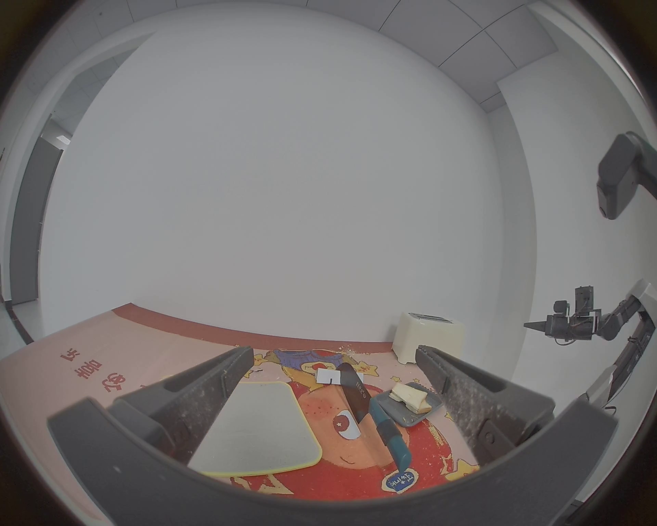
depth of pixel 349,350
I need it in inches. 22.4
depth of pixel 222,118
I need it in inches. 19.4
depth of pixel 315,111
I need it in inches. 23.3
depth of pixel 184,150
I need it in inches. 18.4
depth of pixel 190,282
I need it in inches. 19.3
